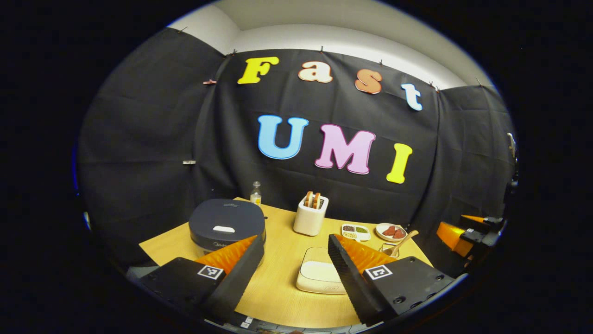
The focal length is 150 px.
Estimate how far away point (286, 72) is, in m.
0.882
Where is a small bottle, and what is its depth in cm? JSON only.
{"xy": [255, 193], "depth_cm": 80.3}
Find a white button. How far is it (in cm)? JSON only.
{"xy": [223, 228], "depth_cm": 31.1}
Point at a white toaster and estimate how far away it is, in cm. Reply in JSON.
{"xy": [310, 215], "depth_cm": 62.2}
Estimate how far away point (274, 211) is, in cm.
85.9
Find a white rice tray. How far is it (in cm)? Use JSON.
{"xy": [318, 276], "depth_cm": 34.7}
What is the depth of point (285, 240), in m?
0.571
